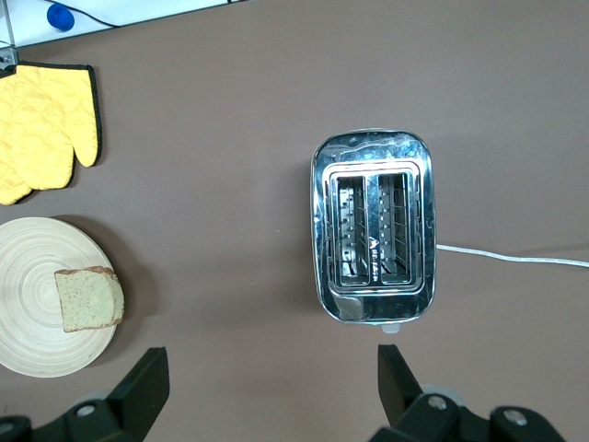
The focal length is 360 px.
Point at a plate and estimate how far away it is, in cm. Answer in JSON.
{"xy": [38, 246], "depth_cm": 66.2}
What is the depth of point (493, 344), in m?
0.623
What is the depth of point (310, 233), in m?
0.638
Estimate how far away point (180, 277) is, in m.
0.667
